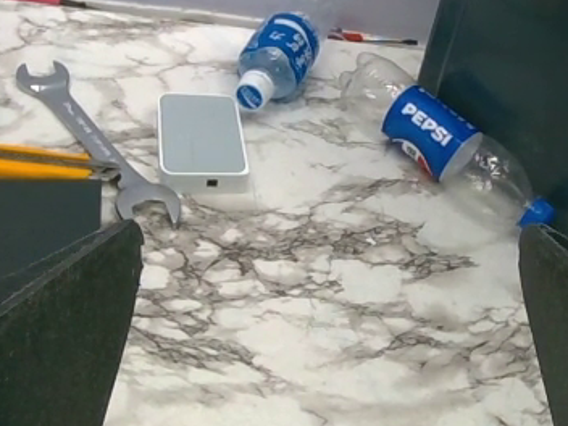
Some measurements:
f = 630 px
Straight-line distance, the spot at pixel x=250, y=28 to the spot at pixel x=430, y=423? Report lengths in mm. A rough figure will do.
Roughly 475 mm
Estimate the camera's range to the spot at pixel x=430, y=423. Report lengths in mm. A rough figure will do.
Roughly 416 mm
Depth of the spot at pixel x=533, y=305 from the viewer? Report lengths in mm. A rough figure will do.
Roughly 136 mm
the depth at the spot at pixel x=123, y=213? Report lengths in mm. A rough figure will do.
Roughly 485 mm
